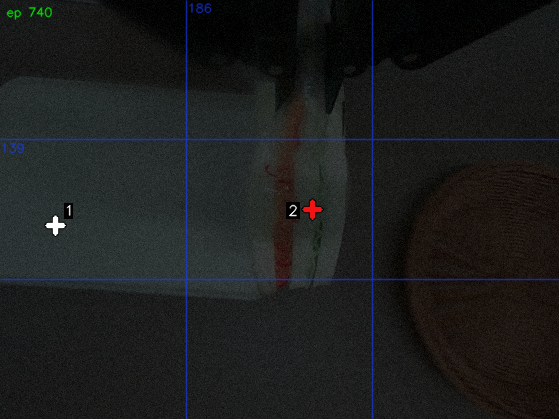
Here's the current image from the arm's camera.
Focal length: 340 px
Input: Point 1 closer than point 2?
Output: no
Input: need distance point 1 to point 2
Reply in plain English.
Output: The distance is about 15.0 inches.
